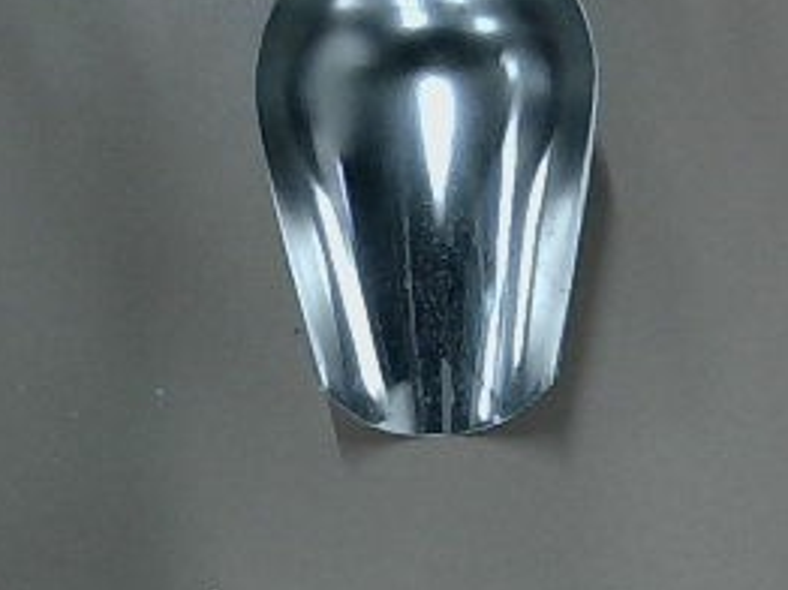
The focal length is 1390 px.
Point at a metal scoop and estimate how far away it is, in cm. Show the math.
Pixel: (428, 76)
Endpoints: (260, 60), (594, 60)
Apparent size = 594 - 260 = 334 px
Physical size ≈ 9.4 cm
Depth = focal length · physical size / apparent size = 1390 · 9.4 / 334 = 39.1 cm
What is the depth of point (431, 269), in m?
0.40
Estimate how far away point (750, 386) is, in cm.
41.3
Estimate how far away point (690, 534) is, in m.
0.41
